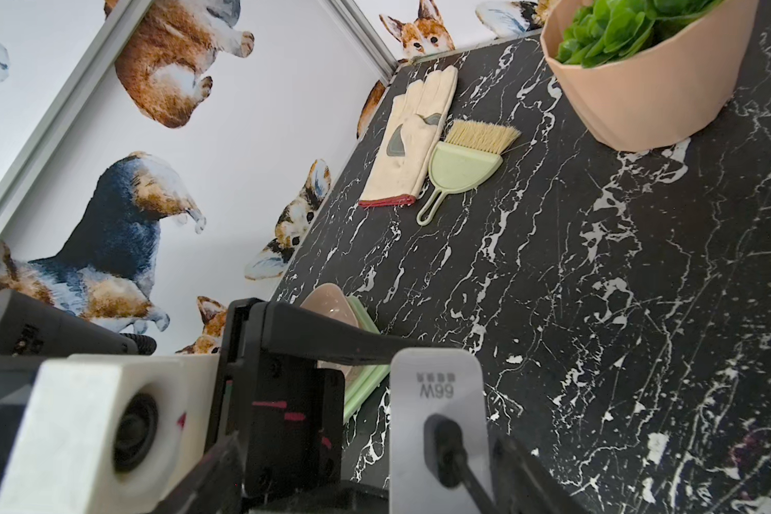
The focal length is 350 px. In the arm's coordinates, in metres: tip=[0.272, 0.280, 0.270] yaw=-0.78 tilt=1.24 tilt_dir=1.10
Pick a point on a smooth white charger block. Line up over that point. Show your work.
Smooth white charger block: pixel (416, 457)
Where the gripper would land: (383, 457)
Gap right in the image ~ 0.009 m
Gap up in the image ~ -0.001 m
Image right, in the arm's axes = (cos(yaw), sin(yaw)) = (cos(-0.78), sin(-0.78)) = (0.711, -0.703)
Image up, in the arm's axes = (-sin(yaw), cos(yaw)) = (0.703, 0.711)
Move = gap right * image right + gap up * image up = 0.009 * (0.711, -0.703) + (-0.001) * (0.703, 0.711) = (0.006, -0.007) m
Goal = tip + move = (0.272, 0.280) + (0.006, -0.007) = (0.278, 0.273) m
Length of the move = sqrt(0.006**2 + (-0.007)**2) = 0.009 m
Lined up before the move (within 0.02 m)? 0.009 < 0.02, so yes
